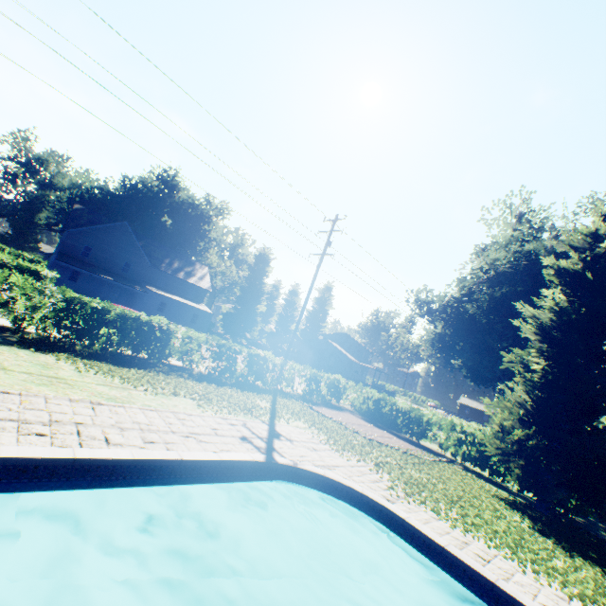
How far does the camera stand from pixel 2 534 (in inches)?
156

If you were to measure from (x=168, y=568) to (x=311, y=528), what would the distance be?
3039mm

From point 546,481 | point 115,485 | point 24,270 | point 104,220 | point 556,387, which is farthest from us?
point 104,220

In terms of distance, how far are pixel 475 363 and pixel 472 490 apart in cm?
2074

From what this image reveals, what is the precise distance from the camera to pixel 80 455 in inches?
175

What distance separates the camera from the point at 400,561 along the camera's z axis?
616 centimetres

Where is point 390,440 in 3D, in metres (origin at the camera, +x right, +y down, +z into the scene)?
(4.23, 6.66, 14.64)

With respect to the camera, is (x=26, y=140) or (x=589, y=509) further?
(x=26, y=140)

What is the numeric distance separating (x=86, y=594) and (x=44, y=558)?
3.40 ft

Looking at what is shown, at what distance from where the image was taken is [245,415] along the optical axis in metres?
9.95

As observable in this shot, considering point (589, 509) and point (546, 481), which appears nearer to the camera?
point (546, 481)

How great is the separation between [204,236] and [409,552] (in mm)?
61447

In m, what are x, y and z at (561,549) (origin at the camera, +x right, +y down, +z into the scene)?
(6.80, 6.48, 7.96)

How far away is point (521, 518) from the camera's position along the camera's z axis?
943 cm

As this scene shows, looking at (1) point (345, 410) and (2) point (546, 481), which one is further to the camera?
(1) point (345, 410)

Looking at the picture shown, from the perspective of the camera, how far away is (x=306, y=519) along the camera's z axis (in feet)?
23.0

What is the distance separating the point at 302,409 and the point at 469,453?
8.55 metres

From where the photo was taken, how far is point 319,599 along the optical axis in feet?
21.9

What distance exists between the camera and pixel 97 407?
639 cm

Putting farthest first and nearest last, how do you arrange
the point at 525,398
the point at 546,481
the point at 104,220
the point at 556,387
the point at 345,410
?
the point at 104,220
the point at 345,410
the point at 525,398
the point at 556,387
the point at 546,481

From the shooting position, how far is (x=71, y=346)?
10.6 metres

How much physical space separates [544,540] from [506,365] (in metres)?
6.22

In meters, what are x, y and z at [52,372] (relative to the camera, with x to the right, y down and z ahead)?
(-6.20, 1.72, 7.50)
